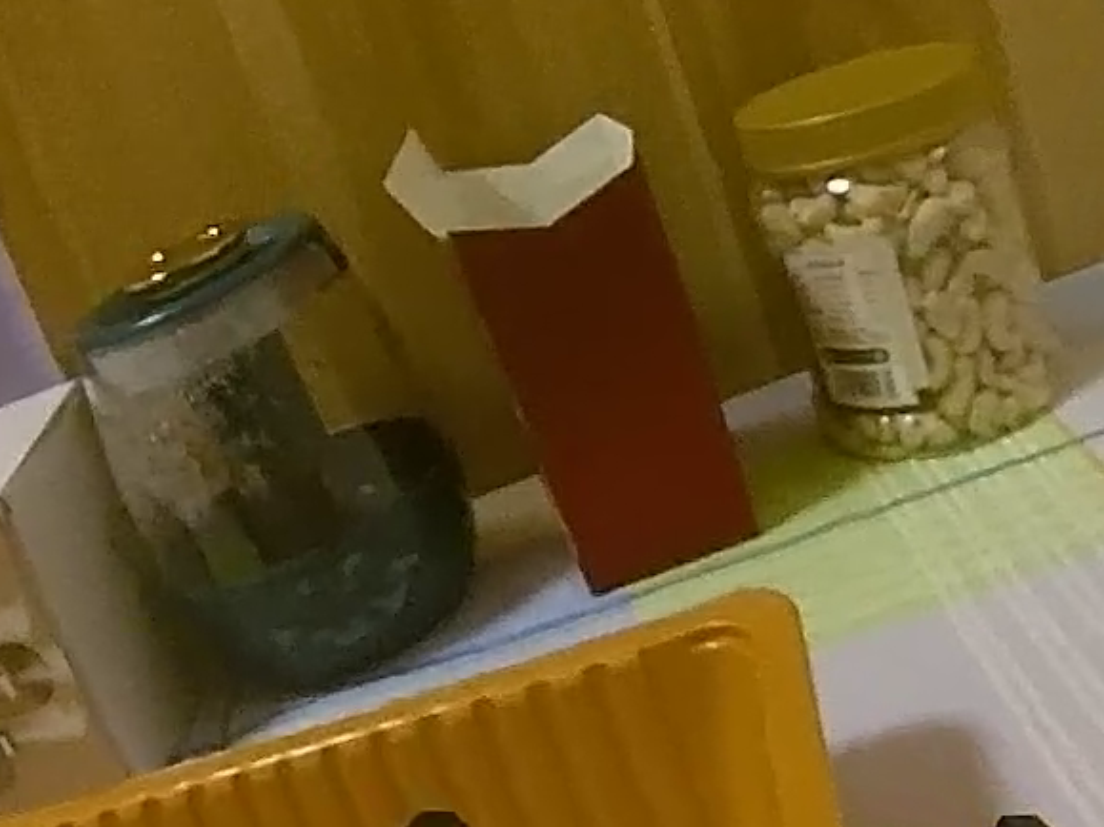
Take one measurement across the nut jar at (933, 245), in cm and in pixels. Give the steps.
True size ≈ 8.9 cm
Edges: (791, 281), (1024, 223)
Size in pixels = √((1024 - 791)² + (281 - 223)²) = 240 px
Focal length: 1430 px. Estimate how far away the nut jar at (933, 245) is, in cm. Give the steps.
Depth = focal length × true size / size in pixels = 1430 × 8.9 / 240 = 53.0 cm
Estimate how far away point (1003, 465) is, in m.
0.513
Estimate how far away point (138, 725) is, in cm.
50.4
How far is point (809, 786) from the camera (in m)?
0.286
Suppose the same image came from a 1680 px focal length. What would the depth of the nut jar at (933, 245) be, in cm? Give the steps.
Depth = focal length × true size / size in pixels = 1680 × 8.9 / 240 = 62.3 cm
